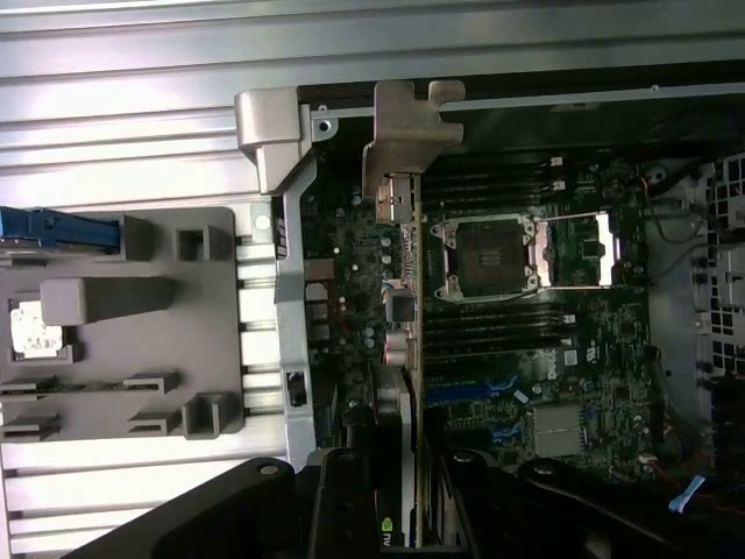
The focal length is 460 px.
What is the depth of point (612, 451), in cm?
41.9
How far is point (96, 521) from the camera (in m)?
0.431
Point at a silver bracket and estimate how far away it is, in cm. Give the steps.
Location: (410, 136)
Edges: (374, 138), (461, 140)
Apparent size = √((461 - 374)² + (140 - 138)²) = 87 px
Actual size ≈ 2.5 cm
Depth = focal length · actual size / apparent size = 460 · 2.5 / 87 = 13.2 cm
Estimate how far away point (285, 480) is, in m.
0.097
